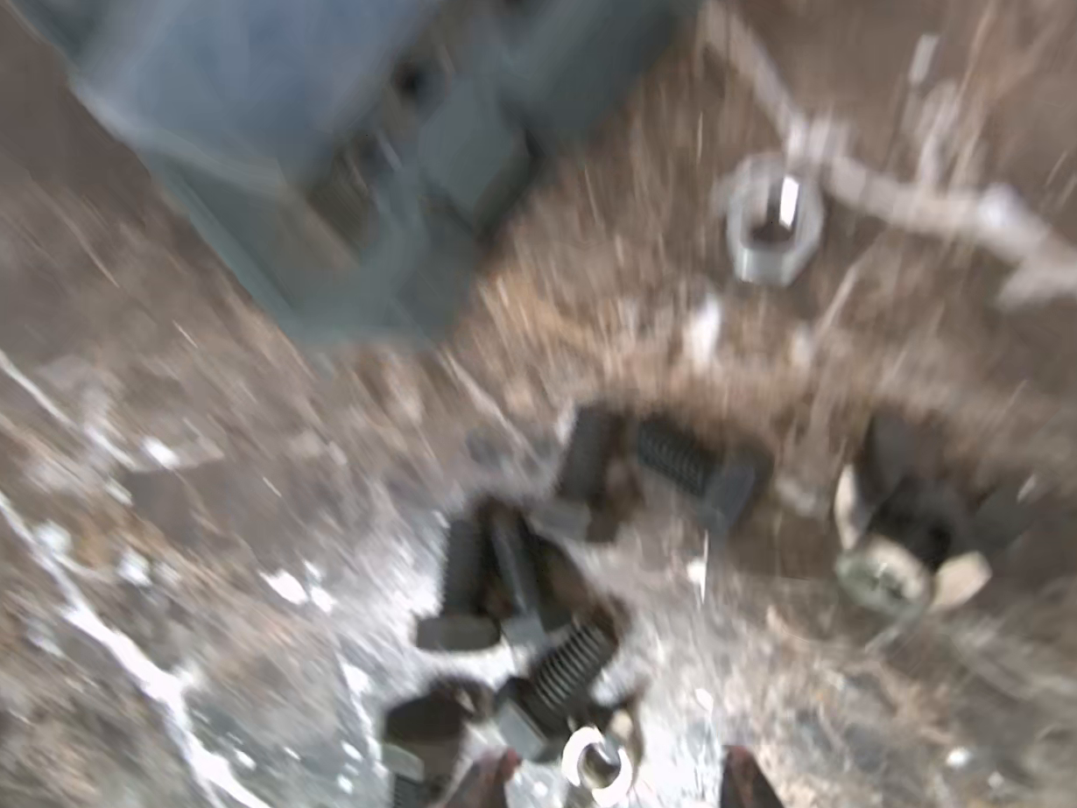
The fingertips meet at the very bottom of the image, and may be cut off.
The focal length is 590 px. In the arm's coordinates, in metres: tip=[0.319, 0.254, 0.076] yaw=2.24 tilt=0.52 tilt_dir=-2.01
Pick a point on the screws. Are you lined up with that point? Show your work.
Screws: at (563, 670)
Where the gripper would land: (672, 654)
Offset right in the picture ~ -0.026 m
Offset up in the picture ~ -0.001 m
Picture right, in the arm's axes = (cos(yaw), sin(yaw)) = (cos(2.24), sin(2.24)) = (-0.620, 0.784)
Picture up, in the arm's axes = (-sin(yaw), cos(yaw)) = (-0.784, -0.620)
Move = offset right * picture right + offset up * picture up = -0.026 * (-0.620, 0.784) + (-0.001) * (-0.784, -0.620) = (0.017, -0.020) m
Target = tip + move = (0.319, 0.254) + (0.017, -0.020) = (0.336, 0.234) m
Distance to move = sqrt(0.017**2 + (-0.020)**2) = 0.026 m
Lined up (within 0.02 m)? 0.026 >= 0.02, so no
